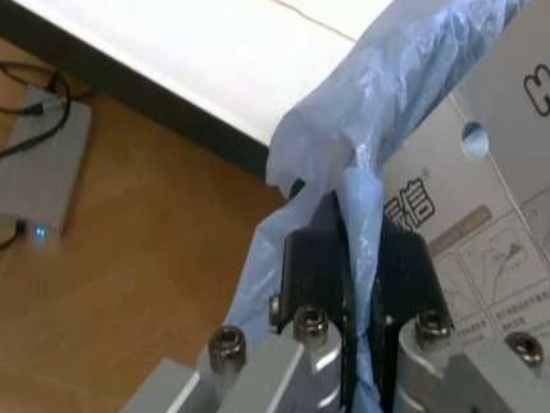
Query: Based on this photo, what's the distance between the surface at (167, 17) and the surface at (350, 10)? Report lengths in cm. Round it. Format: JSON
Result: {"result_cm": 13}
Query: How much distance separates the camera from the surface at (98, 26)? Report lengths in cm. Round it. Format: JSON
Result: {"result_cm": 23}
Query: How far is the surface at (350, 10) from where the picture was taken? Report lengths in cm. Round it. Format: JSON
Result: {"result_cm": 30}
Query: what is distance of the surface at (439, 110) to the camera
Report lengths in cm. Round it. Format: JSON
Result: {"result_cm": 13}
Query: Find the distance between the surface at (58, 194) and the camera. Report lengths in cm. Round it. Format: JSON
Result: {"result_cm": 94}
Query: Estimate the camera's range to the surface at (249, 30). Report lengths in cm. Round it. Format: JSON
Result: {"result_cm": 25}
